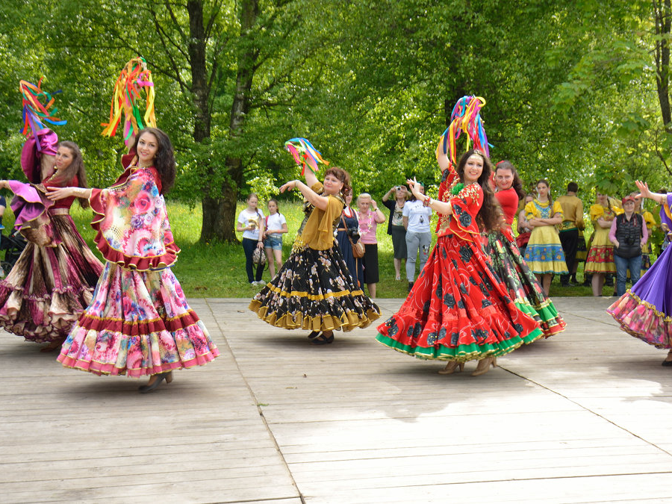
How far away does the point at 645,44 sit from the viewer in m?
12.3

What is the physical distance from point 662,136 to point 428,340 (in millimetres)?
7419

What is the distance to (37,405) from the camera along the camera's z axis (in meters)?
5.23

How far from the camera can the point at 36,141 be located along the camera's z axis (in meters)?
7.13

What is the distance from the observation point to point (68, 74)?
17.5 m

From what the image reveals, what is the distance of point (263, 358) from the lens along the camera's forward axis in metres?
7.06

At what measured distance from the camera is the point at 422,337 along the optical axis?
19.8 ft

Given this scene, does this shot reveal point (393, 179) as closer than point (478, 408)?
No

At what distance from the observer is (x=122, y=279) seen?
5482 mm

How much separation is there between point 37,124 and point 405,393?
419 cm

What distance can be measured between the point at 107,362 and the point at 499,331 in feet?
9.61

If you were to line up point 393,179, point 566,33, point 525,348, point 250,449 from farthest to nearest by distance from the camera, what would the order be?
point 393,179, point 566,33, point 525,348, point 250,449

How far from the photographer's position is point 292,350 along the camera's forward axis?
754 cm

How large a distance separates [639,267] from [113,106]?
28.8ft

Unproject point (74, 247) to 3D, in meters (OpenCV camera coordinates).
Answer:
(-2.43, -0.04, 7.23)

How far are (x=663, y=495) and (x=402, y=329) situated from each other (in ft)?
9.44

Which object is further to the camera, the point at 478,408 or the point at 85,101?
the point at 85,101

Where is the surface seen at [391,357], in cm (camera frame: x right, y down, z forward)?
(53, 100, 726)

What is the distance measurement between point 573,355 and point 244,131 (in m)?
11.6

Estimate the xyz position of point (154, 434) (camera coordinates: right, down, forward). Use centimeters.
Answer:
(-107, 108, 457)

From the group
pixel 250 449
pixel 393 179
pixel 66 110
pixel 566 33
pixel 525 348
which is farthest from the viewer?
pixel 393 179

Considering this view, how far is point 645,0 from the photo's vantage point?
455 inches

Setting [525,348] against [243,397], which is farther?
[525,348]
